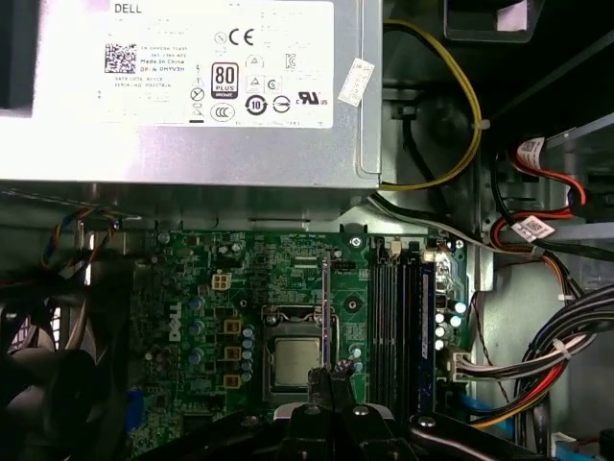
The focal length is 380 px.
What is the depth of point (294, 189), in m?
0.129
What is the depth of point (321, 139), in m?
0.124
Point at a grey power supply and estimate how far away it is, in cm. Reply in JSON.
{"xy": [183, 86], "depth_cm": 12.3}
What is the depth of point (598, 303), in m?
0.208
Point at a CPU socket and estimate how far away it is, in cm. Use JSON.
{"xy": [293, 360], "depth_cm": 25.6}
